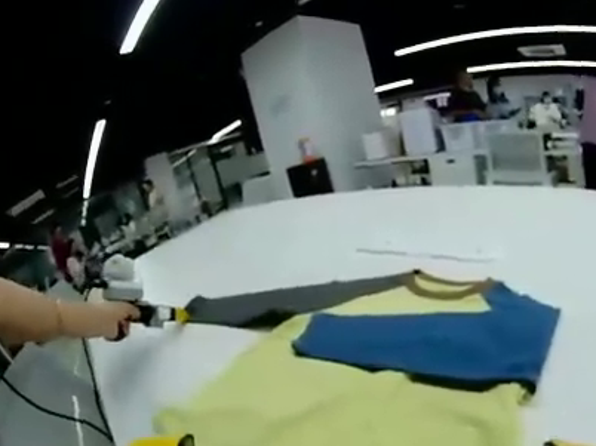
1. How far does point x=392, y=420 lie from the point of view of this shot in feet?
About 0.7 ft from the camera.
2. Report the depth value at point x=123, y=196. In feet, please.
That's 16.0 ft.
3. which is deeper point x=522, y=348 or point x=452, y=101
It would be point x=452, y=101.
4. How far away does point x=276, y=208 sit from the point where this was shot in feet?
Looks like 5.2 ft.
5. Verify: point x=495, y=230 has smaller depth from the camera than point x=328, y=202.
yes
